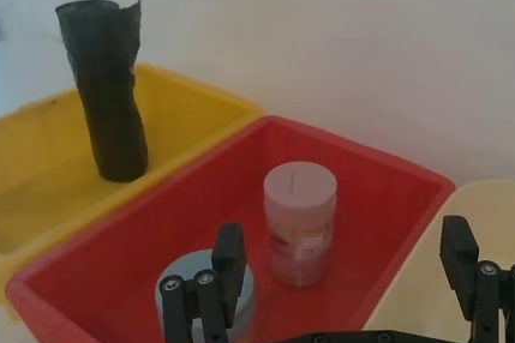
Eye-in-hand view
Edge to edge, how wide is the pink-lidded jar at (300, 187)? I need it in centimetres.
Roughly 4.5 centimetres.
